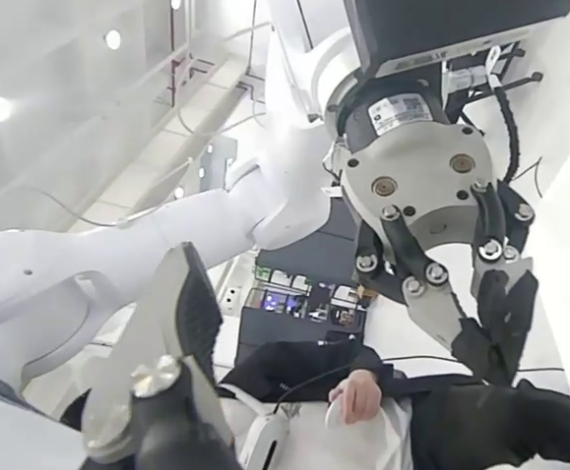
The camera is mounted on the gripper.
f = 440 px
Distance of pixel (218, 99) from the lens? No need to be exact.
7.1 meters
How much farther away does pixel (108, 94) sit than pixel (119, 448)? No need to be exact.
6.5 meters
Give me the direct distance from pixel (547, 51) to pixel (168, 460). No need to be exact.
2.6 meters
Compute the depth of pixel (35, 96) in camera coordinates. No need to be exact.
5.8 meters
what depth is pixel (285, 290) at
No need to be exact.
5.2 meters
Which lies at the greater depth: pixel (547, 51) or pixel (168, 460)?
Pixel (547, 51)
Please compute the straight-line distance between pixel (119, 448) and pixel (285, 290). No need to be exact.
5.1 meters
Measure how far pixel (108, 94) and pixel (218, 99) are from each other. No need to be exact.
1.4 meters
